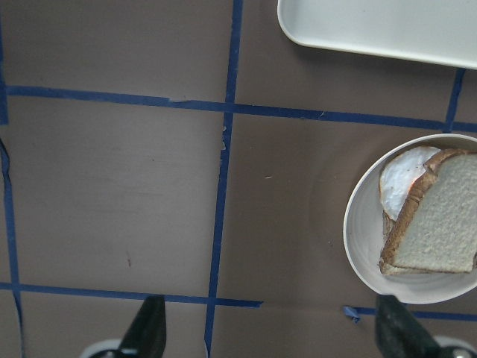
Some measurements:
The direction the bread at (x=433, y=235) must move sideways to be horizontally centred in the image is left.
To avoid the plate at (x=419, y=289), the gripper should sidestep left.
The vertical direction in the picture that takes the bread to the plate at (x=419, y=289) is down.
